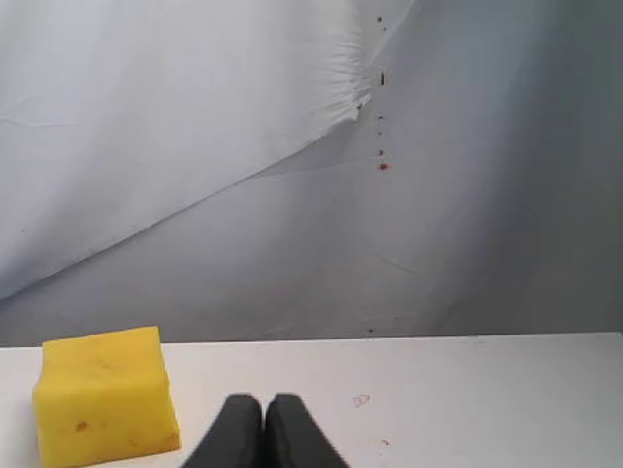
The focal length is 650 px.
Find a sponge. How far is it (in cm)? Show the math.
Pixel: (102, 404)
Edge pixels: (35, 408), (168, 389)
Apparent size = √((168 - 35)² + (408 - 389)²) = 134 px
True size ≈ 9.9 cm
Depth = focal length × true size / apparent size = 650 × 9.9 / 134 = 48.0 cm
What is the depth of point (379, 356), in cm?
67.3
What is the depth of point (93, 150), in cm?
91.7
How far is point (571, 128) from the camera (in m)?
0.851
